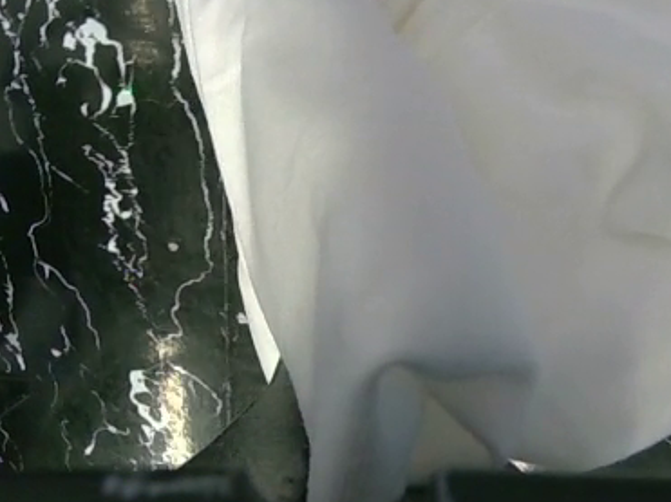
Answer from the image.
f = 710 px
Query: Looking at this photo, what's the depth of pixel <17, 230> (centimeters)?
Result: 38.3
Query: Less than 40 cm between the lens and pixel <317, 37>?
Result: yep
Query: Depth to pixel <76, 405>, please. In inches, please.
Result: 17.1
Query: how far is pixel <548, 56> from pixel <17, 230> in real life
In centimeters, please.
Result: 29.9
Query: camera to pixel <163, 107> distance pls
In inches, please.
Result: 12.3
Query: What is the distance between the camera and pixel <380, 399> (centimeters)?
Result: 10.0
